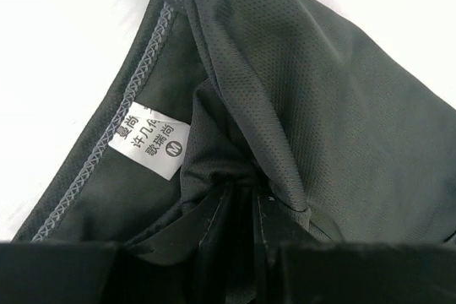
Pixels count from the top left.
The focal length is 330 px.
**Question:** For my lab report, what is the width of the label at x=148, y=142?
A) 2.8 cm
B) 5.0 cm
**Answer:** A)

